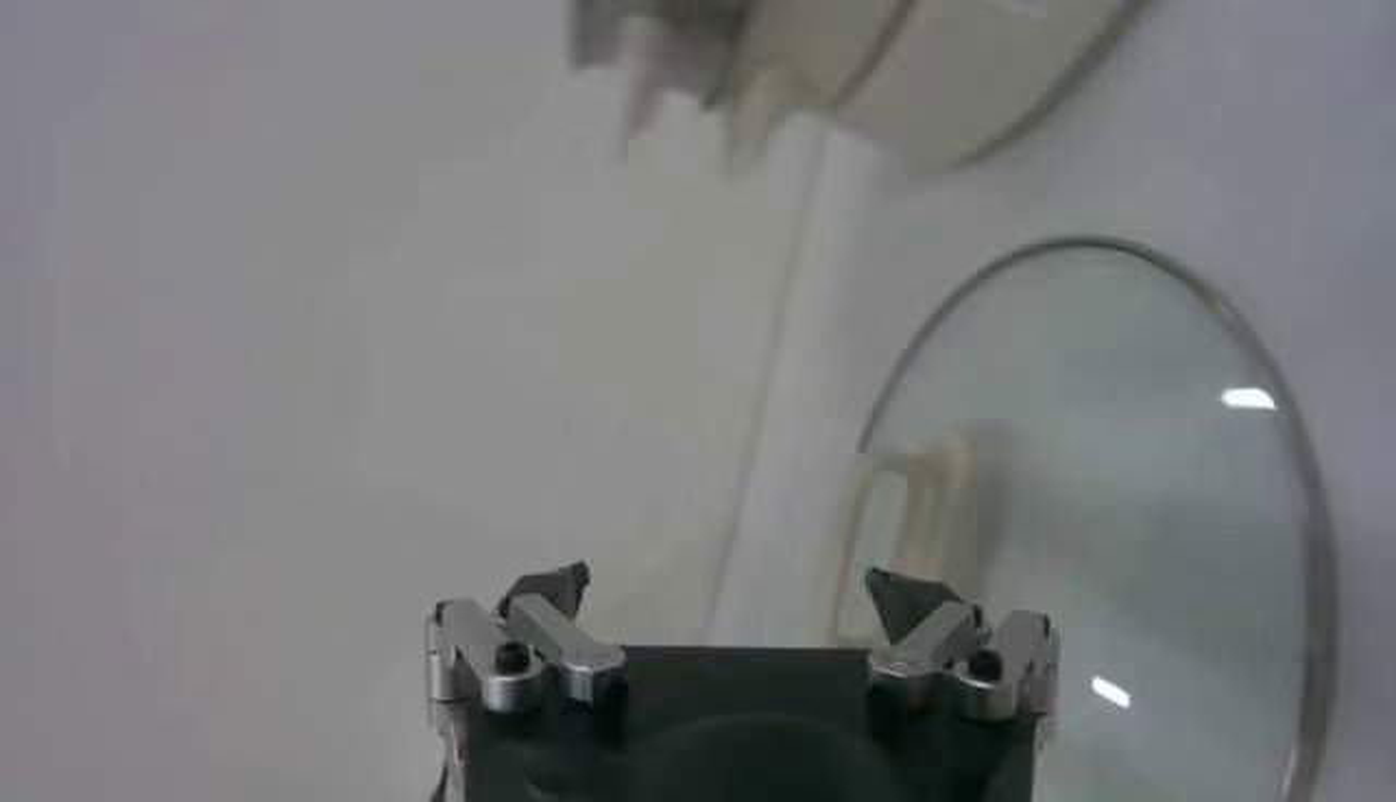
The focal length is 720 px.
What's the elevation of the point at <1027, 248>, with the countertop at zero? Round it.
0 centimeters.
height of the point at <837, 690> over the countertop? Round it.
14 centimeters.
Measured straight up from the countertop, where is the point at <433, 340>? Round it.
30 centimeters.
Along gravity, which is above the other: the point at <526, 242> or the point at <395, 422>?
The point at <395, 422>.
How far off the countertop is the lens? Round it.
21 centimeters.
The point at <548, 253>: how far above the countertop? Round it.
22 centimeters.
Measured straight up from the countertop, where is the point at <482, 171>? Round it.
29 centimeters.
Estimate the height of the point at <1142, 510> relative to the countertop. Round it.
0 centimeters.
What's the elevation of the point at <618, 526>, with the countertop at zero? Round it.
11 centimeters.
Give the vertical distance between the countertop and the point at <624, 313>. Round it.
14 centimeters.
